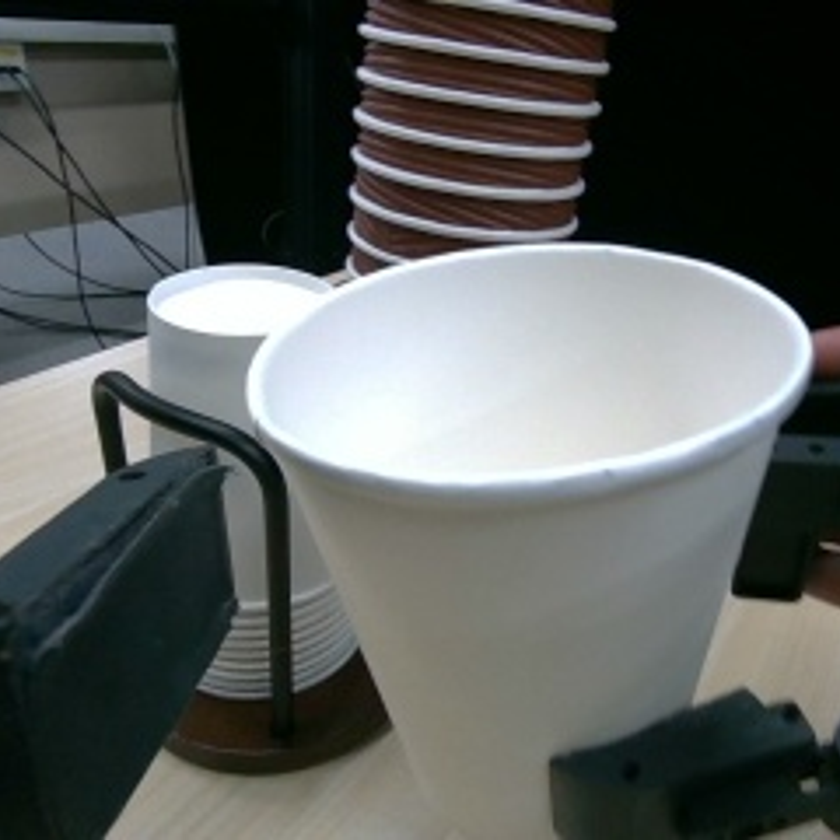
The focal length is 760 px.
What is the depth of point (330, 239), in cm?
143.8
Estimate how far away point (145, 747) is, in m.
0.081
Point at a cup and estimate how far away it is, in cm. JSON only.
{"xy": [523, 400], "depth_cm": 13.4}
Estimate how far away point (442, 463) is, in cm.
12.9
